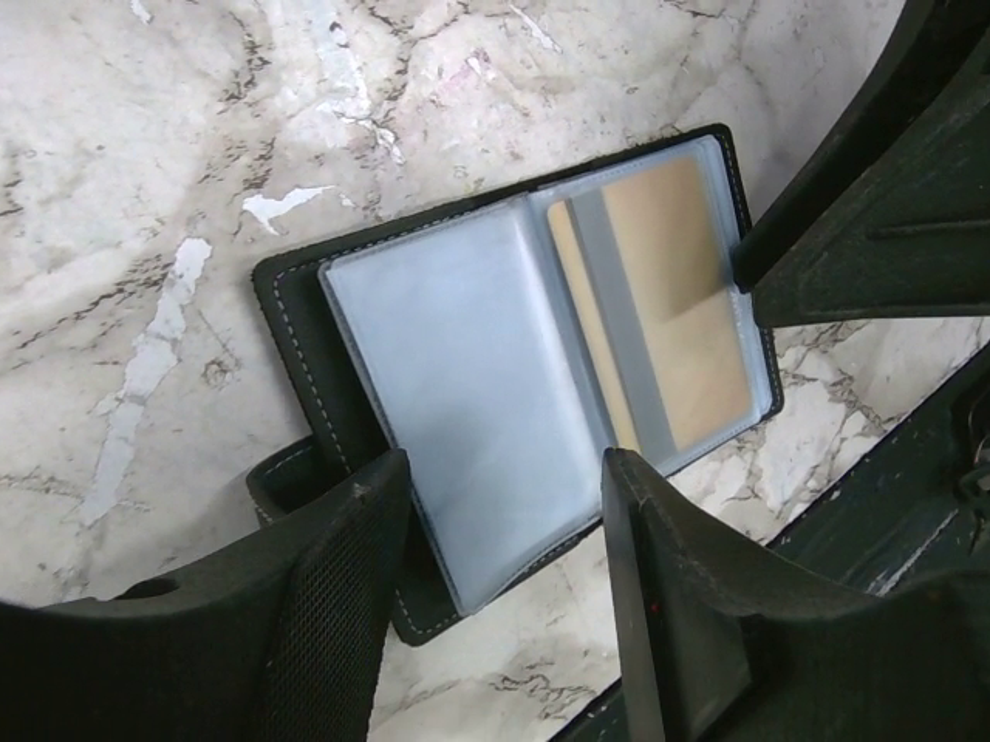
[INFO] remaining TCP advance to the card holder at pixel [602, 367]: 0.05 m
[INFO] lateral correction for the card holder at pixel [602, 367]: Right
